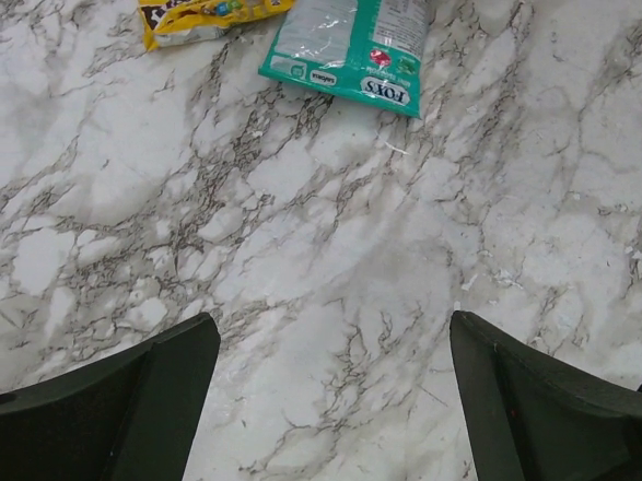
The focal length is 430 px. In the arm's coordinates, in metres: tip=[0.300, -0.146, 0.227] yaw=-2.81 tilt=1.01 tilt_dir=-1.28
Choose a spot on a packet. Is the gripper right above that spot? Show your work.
Packet: pixel (355, 49)
Going straight down, the gripper lands at: (325, 325)
Error right in the picture ≈ 0.023 m
Error up in the picture ≈ 0.223 m
Picture right, in the arm's axes = (cos(yaw), sin(yaw)) = (cos(-2.81), sin(-2.81)) = (-0.946, -0.326)
Picture up, in the arm's axes = (-sin(yaw), cos(yaw)) = (0.326, -0.946)
Move = error right × picture right + error up × picture up = 0.023 × (-0.946, -0.326) + 0.223 × (0.326, -0.946) = (0.051, -0.218) m
New position = tip + move = (0.300, -0.146) + (0.051, -0.218) = (0.351, -0.364) m
Distance to move = √(0.051² + (-0.218)²) = 0.224 m
Lined up (within 0.02 m)? 0.224 ≥ 0.02, so no
